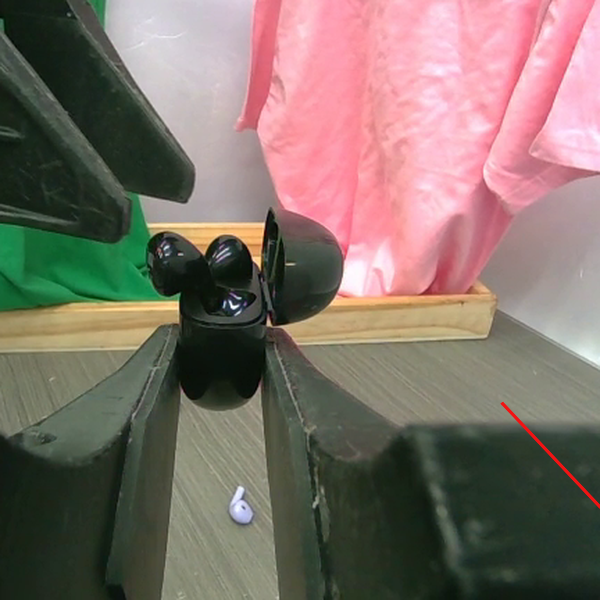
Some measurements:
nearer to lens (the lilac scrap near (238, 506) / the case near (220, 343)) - The case
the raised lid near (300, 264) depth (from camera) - 4.7 inches
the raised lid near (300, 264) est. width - 0.7 inches
